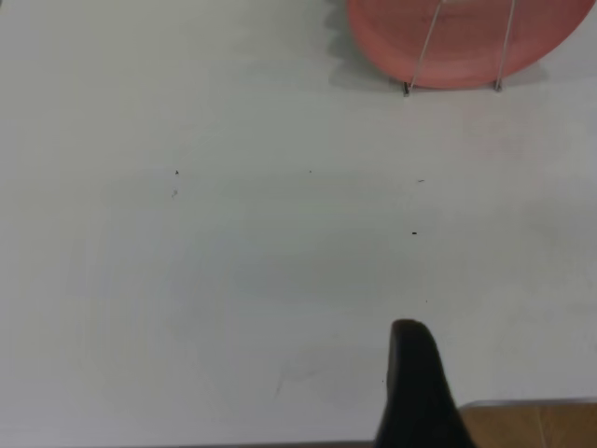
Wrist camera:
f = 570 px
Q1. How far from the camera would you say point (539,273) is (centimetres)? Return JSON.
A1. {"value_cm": 44.9}

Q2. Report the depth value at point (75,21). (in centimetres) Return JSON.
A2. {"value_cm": 58.3}

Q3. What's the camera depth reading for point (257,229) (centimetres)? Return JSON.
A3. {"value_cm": 47.6}

